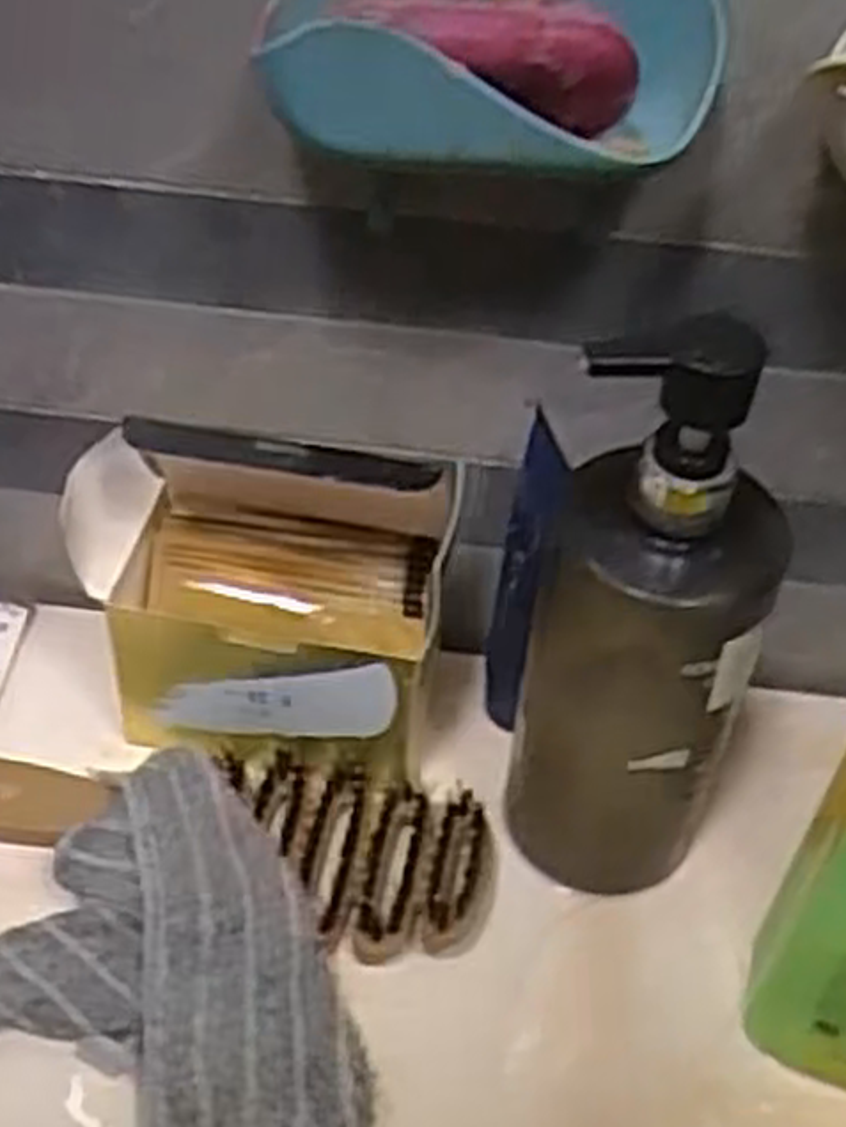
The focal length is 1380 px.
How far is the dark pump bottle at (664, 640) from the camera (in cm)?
42.0
